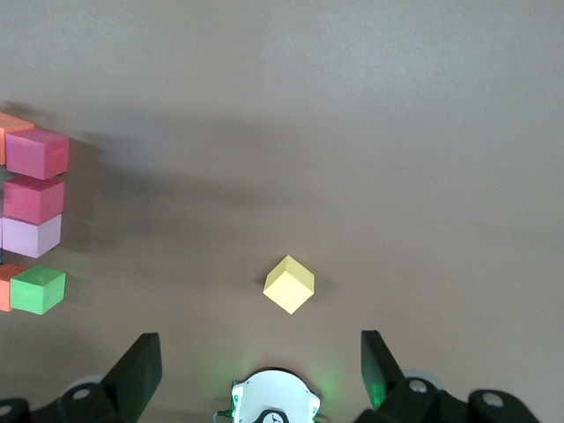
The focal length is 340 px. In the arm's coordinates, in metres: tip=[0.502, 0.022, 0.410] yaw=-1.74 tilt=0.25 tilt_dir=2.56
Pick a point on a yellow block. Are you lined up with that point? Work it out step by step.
Yellow block: at (288, 286)
Where the gripper would land: (300, 162)
Gap right in the picture ≈ -0.016 m
Gap up in the picture ≈ -0.198 m
Picture right, in the arm's axes = (cos(yaw), sin(yaw)) = (cos(-1.74), sin(-1.74)) = (-0.168, -0.986)
Picture up, in the arm's axes = (-sin(yaw), cos(yaw)) = (0.986, -0.168)
Move = gap right × picture right + gap up × picture up = -0.016 × (-0.168, -0.986) + (-0.198) × (0.986, -0.168) = (-0.193, 0.049) m
Target = tip + move = (0.502, 0.022) + (-0.193, 0.049) = (0.309, 0.071) m
Distance to move = √((-0.193)² + 0.049²) = 0.199 m
Lined up (within 0.02 m)? 0.199 ≥ 0.02, so no
